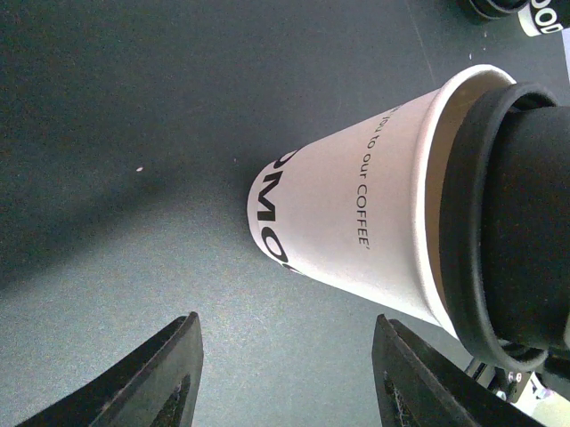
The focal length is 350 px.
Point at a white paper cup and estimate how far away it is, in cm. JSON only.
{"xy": [343, 211], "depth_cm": 11.2}
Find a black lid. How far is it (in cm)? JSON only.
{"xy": [469, 196], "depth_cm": 8.3}
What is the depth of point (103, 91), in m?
0.144
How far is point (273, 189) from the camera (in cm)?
15.8
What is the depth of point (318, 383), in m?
0.212
